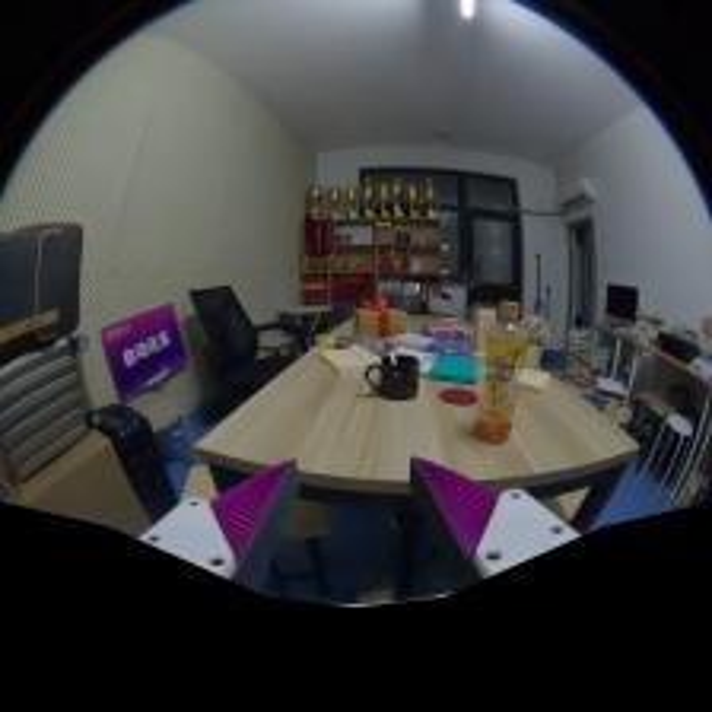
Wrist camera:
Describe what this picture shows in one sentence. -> A fisheye view from behind two purple-padded gripper fingers shows a cluttered room with a table holding a mug, a drink bottle, papers and a gift box, with a shelf topped by gold trophies in the background.
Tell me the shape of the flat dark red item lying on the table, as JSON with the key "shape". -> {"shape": "round"}
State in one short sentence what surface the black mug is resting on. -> The mug is on a light wood-grain tabletop.
i need the depth for the orange drink bottle at <494, 414> -> Relative to the camera, the orange drink bottle at <494, 414> sits at a depth of 0.39 metres.
What's the range from the camera to the large wooden table at <319, 430>? -> The large wooden table at <319, 430> is at a depth of 0.45 metres.
